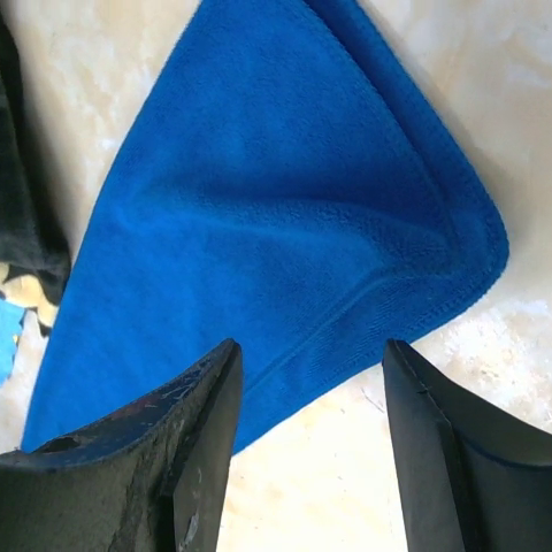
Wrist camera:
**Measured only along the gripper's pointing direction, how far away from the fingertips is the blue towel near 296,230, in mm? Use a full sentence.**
In the pointing direction, the distance still to close between the jaws and the blue towel near 296,230 is 63 millimeters.

